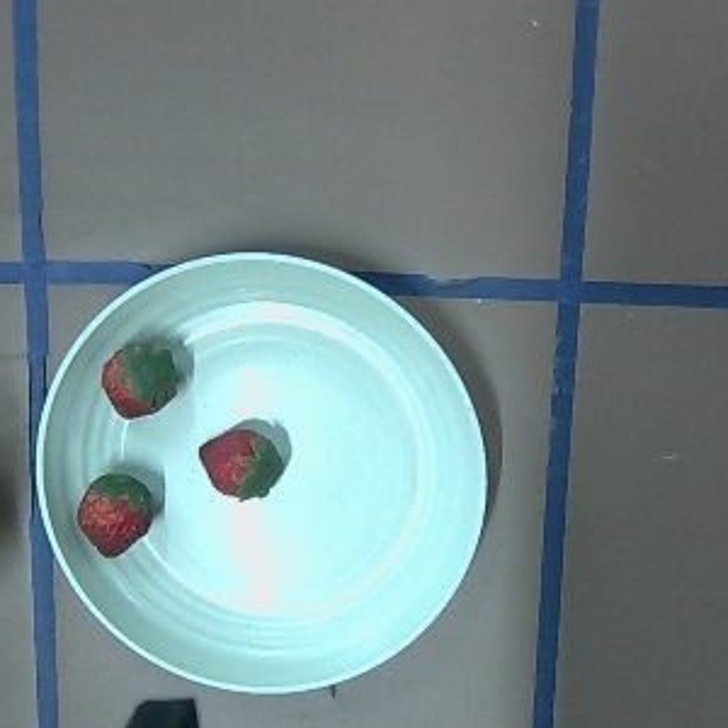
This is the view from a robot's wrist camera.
<question>Can I get the width of the strawberry at <117, 505>? Roughly is fine.</question>
<answer>Roughly 3 centimeters</answer>
<question>Camera distance of the strawberry at <117, 505>? Roughly is fine.</question>
<answer>Roughly 49 centimeters</answer>
